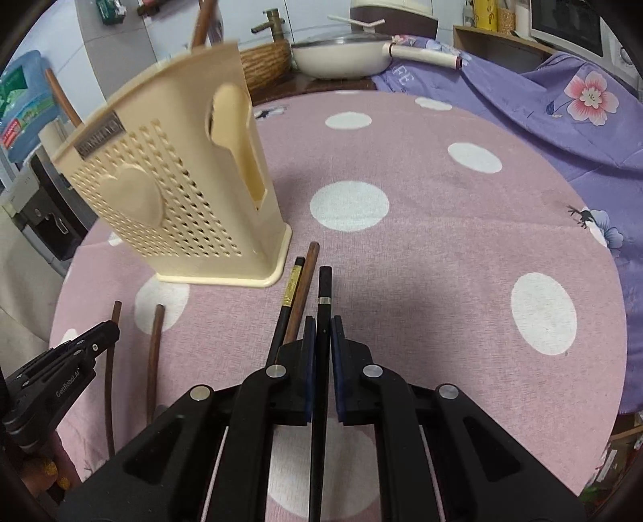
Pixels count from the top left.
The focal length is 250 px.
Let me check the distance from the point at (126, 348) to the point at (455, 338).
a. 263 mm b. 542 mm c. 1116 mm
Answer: a
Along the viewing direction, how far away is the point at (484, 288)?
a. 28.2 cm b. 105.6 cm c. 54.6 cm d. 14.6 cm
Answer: d
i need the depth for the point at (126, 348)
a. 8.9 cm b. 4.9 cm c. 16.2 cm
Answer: c
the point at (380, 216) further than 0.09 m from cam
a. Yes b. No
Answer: a
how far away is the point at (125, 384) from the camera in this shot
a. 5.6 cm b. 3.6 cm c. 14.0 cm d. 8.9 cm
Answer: c
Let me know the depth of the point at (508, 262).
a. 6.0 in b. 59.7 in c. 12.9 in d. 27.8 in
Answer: a
